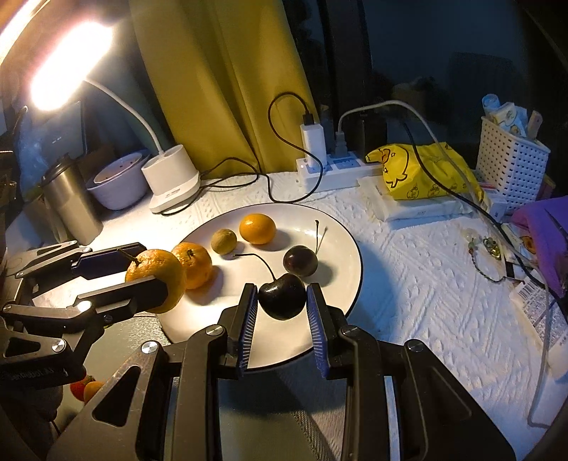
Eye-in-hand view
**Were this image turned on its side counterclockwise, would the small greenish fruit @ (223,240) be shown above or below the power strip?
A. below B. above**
A

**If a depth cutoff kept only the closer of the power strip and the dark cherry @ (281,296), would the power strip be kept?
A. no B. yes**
A

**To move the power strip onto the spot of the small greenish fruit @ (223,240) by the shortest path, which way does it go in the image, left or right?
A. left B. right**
A

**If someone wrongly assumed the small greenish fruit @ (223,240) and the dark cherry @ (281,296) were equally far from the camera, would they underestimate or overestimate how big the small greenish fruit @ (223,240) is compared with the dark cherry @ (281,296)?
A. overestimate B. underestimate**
B

